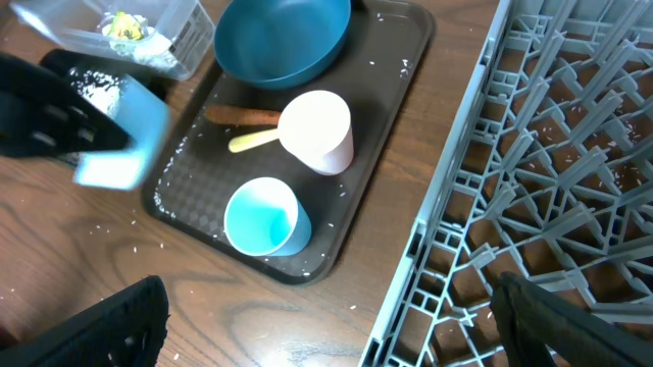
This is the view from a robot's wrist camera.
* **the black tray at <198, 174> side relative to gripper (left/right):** left
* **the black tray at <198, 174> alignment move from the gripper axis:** left: 6.9 in, down: 4.3 in
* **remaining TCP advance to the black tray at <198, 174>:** 13.7 in
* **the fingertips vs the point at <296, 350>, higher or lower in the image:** higher
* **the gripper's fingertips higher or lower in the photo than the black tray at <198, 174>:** lower
